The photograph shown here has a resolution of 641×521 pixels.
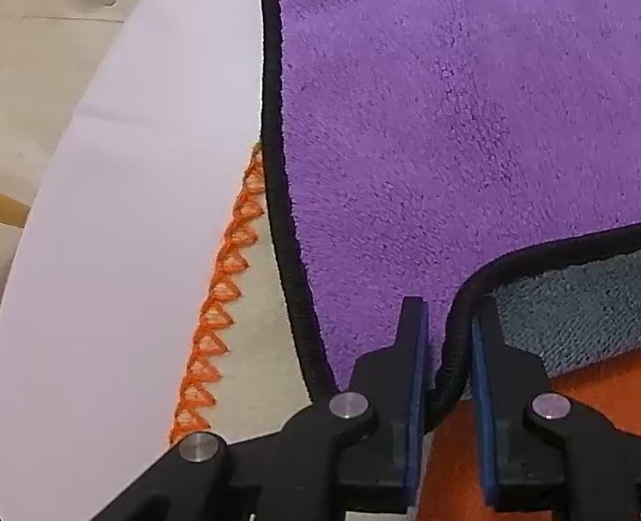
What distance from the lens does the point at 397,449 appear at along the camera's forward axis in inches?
2.89

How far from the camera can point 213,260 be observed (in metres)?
0.16

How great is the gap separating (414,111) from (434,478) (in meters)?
0.12

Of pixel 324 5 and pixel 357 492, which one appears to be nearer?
pixel 357 492

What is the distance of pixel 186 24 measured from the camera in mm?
191

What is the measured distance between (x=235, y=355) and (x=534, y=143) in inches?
4.94

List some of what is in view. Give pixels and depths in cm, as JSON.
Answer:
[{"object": "purple towel", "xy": [505, 36], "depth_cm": 16.5}]

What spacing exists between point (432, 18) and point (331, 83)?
0.05 m

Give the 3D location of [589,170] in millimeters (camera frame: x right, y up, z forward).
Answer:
(94, 30, 149)

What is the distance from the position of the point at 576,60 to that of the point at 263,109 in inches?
4.88

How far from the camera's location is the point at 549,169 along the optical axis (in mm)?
151

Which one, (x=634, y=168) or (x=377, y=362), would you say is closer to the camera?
(x=377, y=362)

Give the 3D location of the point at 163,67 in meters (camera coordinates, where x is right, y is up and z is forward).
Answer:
(-0.070, 0.077, 0.187)

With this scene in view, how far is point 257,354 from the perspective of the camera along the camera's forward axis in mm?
154

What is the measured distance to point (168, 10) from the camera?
0.641 ft

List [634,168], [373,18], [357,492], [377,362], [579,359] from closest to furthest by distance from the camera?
1. [357,492]
2. [377,362]
3. [579,359]
4. [634,168]
5. [373,18]

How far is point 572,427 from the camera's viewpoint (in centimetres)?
6.7

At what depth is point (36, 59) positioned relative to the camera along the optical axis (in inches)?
46.96
